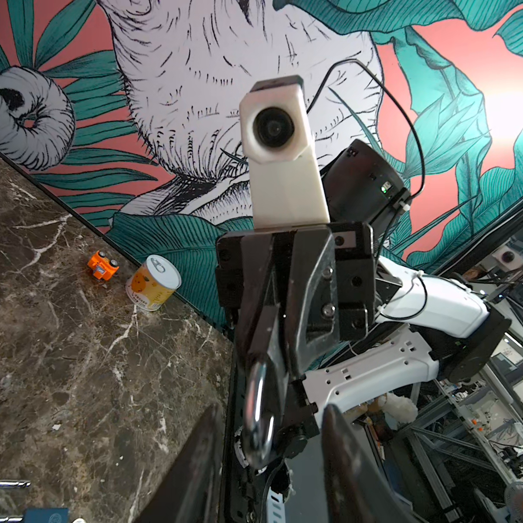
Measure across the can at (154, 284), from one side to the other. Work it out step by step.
Physical size ≈ 7.0 cm
Edges: (137, 270), (169, 297)
Apparent size = sqrt((169 - 137)^2 + (297 - 270)^2) = 42 px
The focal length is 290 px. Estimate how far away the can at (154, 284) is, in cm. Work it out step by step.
Depth = focal length * physical size / apparent size = 290 * 7.0 / 42 = 48.3 cm
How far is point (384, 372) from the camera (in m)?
0.422
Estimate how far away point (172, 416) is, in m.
0.429
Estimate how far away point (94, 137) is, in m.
0.583
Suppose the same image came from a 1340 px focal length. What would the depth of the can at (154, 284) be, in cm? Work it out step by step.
Depth = focal length * physical size / apparent size = 1340 * 7.0 / 42 = 223.3 cm
